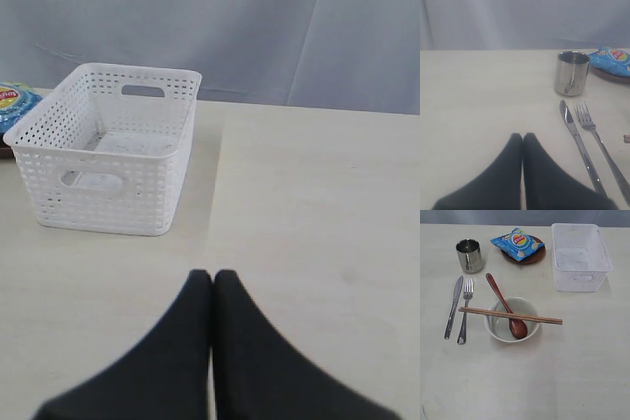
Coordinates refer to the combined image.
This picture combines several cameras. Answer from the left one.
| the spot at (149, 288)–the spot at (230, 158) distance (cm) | 22.5 |
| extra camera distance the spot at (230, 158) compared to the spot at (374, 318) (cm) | 18.5 |
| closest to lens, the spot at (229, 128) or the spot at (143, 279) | spot at (143, 279) |
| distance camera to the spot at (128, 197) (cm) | 36.9 |
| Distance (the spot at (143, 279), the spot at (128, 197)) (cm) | 7.1 |
